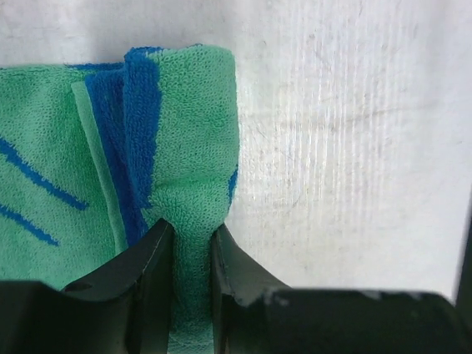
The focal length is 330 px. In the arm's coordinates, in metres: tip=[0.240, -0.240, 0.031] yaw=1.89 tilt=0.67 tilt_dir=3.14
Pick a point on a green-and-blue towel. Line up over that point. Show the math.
Green-and-blue towel: at (65, 159)
Going straight down, the gripper lands at: (192, 226)
Offset right in the image ≈ -0.054 m
Offset up in the image ≈ 0.029 m
Image right, in the arm's axes = (cos(yaw), sin(yaw)) = (cos(1.89), sin(1.89)) = (-0.314, 0.949)
Image up, in the arm's axes = (-sin(yaw), cos(yaw)) = (-0.949, -0.314)
Move = offset right × image right + offset up × image up = -0.054 × (-0.314, 0.949) + 0.029 × (-0.949, -0.314) = (-0.011, -0.060) m
New position = tip + move = (0.240, -0.240) + (-0.011, -0.060) = (0.229, -0.300) m
Distance to move = √((-0.011)² + (-0.060)²) = 0.061 m
Lined up before the move (within 0.02 m)? 0.061 ≥ 0.02, so no
